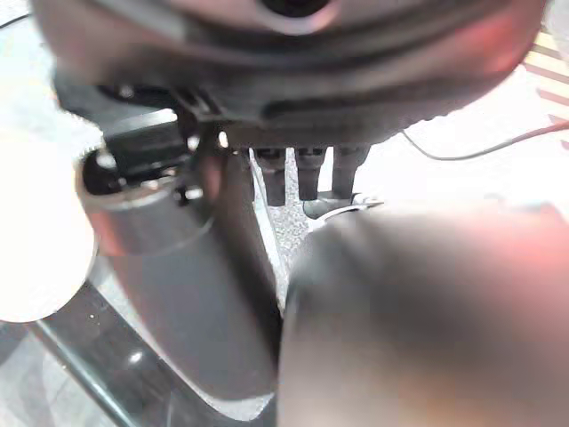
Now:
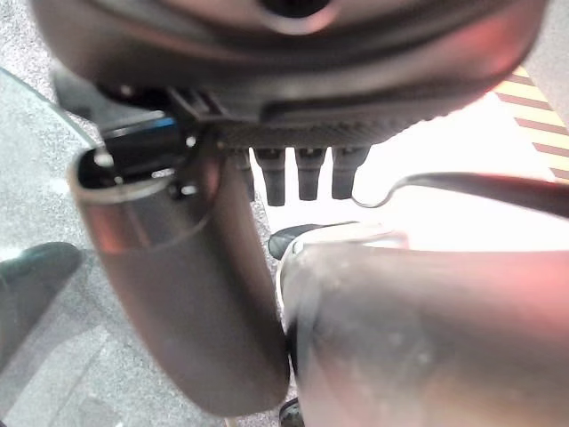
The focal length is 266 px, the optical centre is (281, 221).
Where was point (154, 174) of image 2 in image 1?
moved
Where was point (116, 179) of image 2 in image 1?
on the gripper
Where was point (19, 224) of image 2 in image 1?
hidden
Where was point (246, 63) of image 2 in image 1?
on the gripper
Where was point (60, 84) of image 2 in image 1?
on the gripper
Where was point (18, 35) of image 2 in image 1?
out of view
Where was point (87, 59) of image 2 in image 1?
on the gripper
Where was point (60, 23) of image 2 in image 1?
on the gripper
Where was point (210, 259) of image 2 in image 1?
on the gripper
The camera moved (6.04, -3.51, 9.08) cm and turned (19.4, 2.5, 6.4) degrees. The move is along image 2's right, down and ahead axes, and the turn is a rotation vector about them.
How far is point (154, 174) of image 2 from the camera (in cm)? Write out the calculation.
Match in image 1: it moved, so can't triangulate
Depth ≈ 5.4 cm
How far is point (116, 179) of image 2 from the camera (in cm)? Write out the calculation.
Match in image 1: it moves with the camera, so can't triangulate
Depth ≈ 5.5 cm
